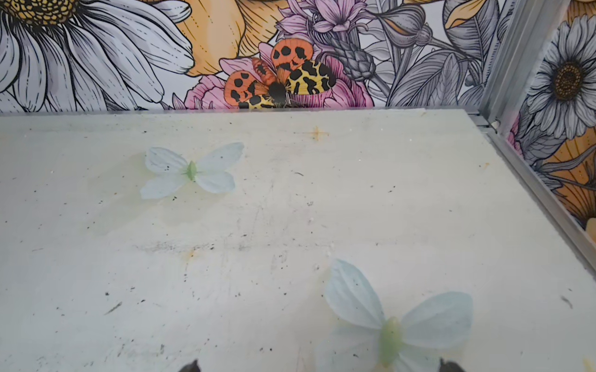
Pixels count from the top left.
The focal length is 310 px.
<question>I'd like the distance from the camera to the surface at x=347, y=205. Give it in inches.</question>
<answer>11.2 inches</answer>
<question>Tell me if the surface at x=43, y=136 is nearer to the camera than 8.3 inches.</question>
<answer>No</answer>
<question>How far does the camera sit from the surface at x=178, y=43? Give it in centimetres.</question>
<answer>40.8 centimetres</answer>
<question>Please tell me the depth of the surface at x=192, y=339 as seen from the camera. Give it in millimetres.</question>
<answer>201 millimetres</answer>
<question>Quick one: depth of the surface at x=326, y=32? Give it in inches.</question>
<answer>15.7 inches</answer>
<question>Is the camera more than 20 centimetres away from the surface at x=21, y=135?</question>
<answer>Yes</answer>
